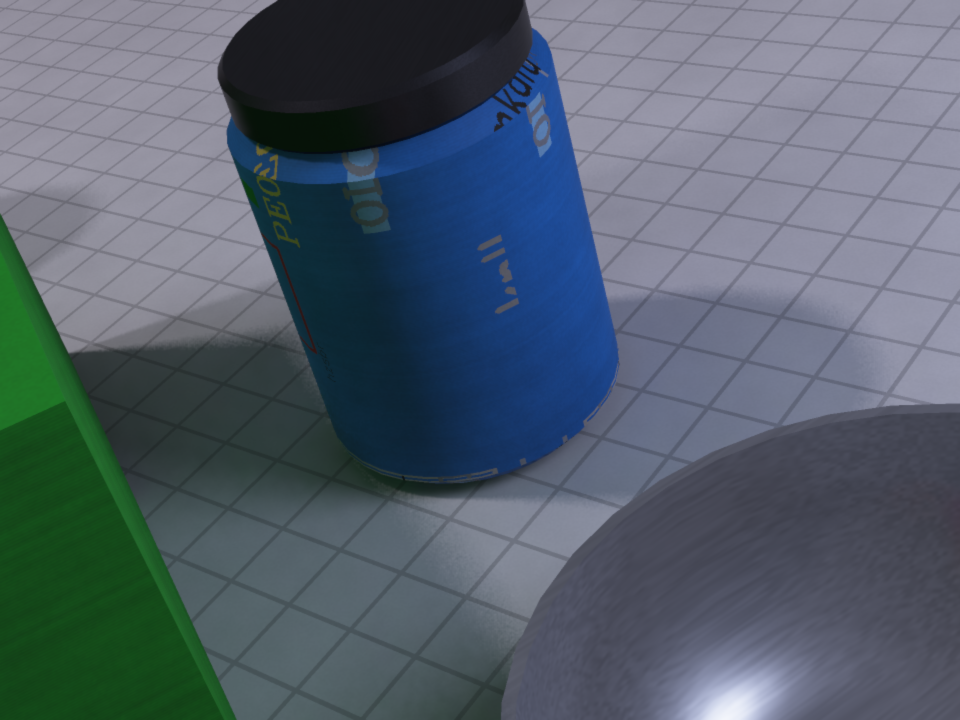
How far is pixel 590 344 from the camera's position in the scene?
17.55 inches

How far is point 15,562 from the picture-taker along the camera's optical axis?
0.767 ft

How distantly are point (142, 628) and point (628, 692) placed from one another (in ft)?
0.435

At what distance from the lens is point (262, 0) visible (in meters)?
0.770

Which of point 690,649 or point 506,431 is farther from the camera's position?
point 506,431

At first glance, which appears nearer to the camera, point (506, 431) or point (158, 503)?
point (506, 431)

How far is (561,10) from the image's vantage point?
26.95 inches

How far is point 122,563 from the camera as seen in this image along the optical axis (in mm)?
242

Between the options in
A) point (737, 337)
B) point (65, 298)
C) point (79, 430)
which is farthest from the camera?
point (65, 298)

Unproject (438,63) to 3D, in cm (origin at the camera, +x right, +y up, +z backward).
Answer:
(-1.0, 7.1, -38.3)

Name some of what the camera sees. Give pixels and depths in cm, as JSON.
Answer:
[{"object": "jar", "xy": [424, 227], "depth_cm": 39.7}]

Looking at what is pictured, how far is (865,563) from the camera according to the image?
0.365 m

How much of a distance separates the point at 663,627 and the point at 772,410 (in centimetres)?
11.2

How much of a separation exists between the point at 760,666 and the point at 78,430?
189 mm

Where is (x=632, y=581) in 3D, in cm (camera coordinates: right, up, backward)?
(3.4, -4.9, -35.2)

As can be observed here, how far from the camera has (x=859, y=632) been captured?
0.363 metres

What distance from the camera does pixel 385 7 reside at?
41.6 cm

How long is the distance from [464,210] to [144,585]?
17.4 cm
